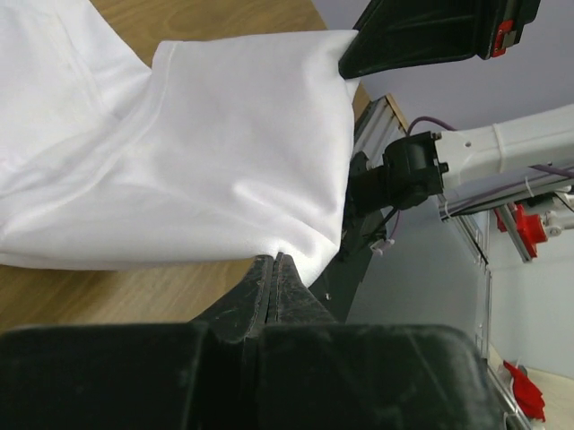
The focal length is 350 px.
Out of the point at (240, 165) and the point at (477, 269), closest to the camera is the point at (240, 165).
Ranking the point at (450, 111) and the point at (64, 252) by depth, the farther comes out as the point at (450, 111).
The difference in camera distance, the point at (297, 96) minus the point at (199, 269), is -13.0 cm.
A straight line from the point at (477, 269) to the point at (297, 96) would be 87.8 cm long.
